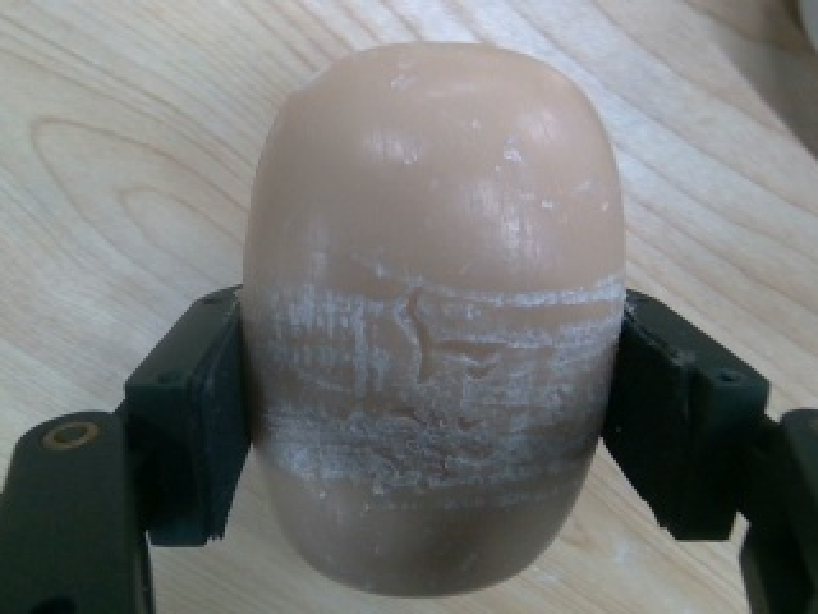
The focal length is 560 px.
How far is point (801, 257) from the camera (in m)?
0.14
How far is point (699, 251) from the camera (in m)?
0.13
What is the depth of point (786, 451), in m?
0.06
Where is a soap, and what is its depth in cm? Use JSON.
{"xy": [435, 318], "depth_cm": 6.9}
